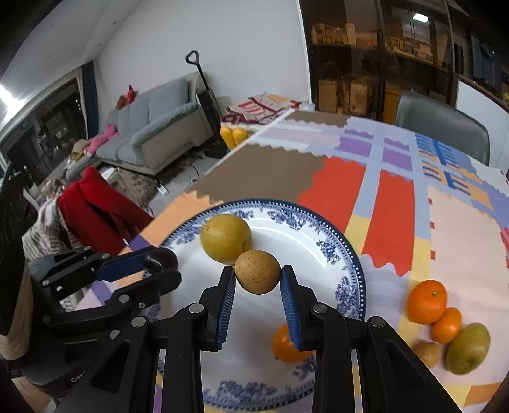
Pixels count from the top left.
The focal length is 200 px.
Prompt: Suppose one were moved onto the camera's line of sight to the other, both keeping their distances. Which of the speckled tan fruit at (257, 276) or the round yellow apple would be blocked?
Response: the round yellow apple

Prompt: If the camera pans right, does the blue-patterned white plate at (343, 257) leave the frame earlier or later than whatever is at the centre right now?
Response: later

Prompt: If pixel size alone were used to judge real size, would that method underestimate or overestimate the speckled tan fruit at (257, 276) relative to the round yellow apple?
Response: overestimate

